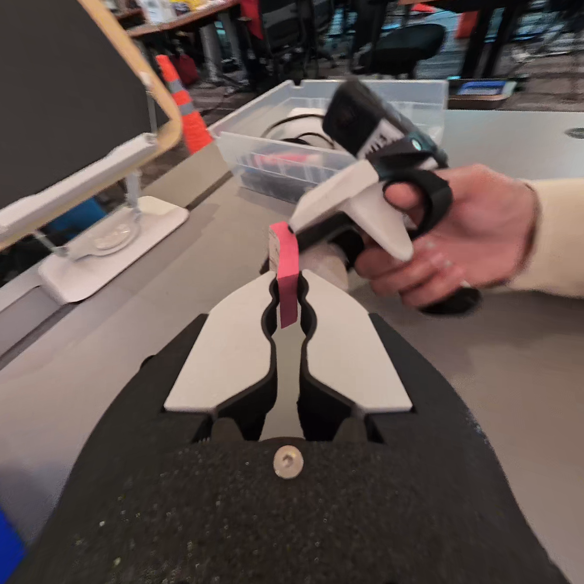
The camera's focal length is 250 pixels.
the pink block located at (286,278)/the tabletop located at (474,363) farther from lens: tabletop
point (459,187) depth (centimetres): 16.0
point (1,441) depth (centimetres): 24.7
sensor-to-point (512,532) distance (centimetres): 4.3
more remote of point (214,379) and point (347,146): point (347,146)
